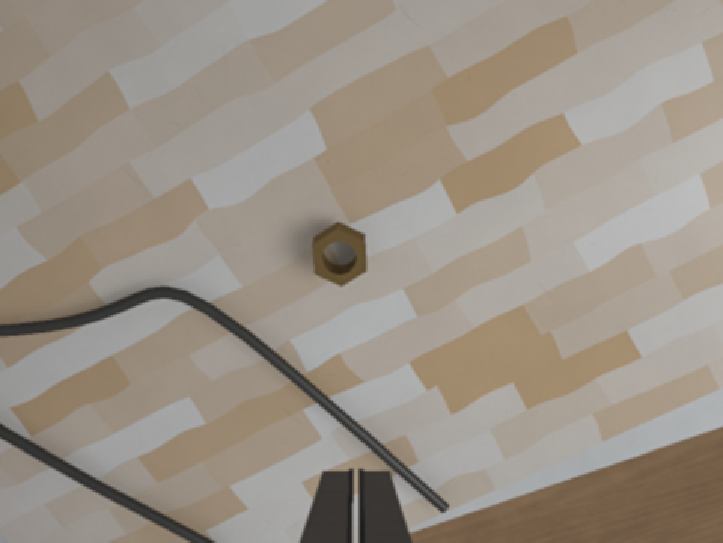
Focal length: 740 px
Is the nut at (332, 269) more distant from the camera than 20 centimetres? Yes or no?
Yes
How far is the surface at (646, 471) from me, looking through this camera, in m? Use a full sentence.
The z-distance from the camera to the surface at (646, 471) is 1.401 metres.
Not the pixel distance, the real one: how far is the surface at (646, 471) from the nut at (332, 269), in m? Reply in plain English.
Straight-line distance, the surface at (646, 471) to the nut at (332, 269): 1.235 metres.
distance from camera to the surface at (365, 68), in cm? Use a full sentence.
From where the picture was taken, the surface at (365, 68) is about 34.1 centimetres away.
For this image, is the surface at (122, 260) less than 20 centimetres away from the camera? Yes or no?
No
